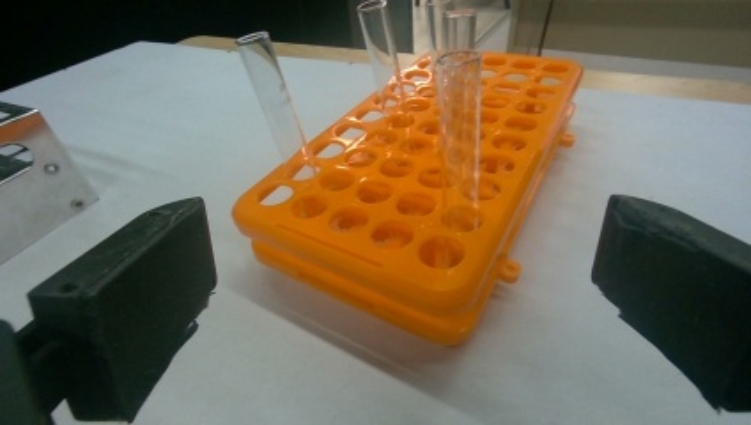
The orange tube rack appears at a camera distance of 7.0 inches.
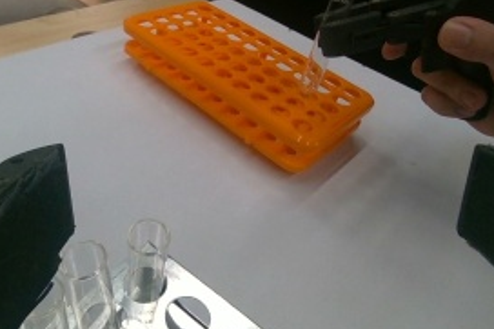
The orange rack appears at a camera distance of 14.8 inches.
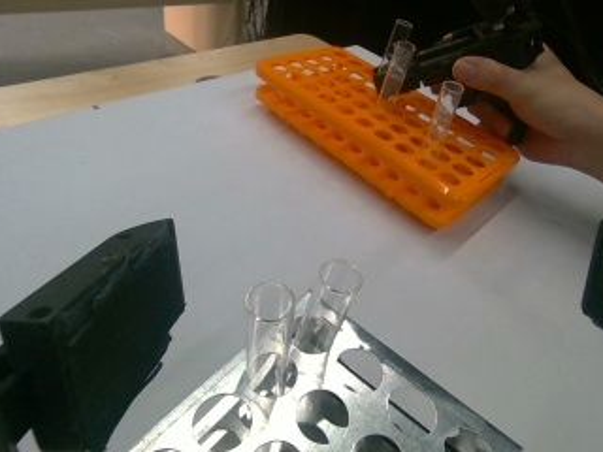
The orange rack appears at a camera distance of 14.6 inches.
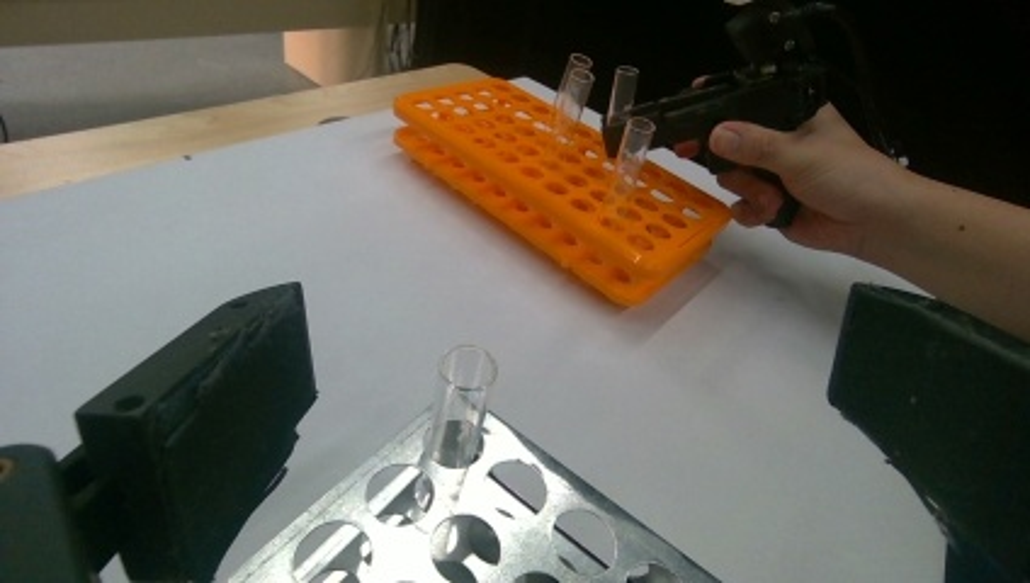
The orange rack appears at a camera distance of 14.9 inches.
